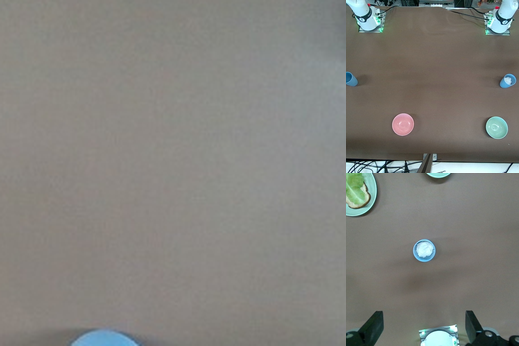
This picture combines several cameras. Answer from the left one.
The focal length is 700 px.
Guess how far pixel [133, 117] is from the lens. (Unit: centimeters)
55.3

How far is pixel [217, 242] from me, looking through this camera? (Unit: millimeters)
568

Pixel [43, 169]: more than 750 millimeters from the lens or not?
No.

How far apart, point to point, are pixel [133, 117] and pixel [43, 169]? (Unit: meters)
0.080

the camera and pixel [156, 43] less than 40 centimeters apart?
No.

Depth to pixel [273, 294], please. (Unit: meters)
0.577

